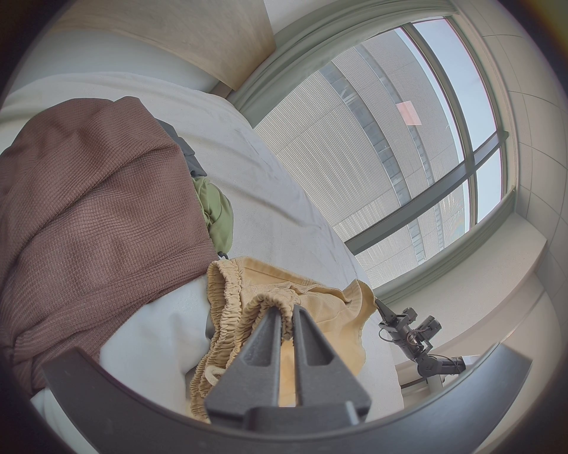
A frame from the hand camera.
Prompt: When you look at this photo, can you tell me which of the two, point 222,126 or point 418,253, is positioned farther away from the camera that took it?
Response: point 418,253

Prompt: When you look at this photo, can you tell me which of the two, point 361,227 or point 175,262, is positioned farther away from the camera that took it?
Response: point 361,227

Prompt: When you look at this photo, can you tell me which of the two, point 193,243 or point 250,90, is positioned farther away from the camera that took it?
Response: point 250,90

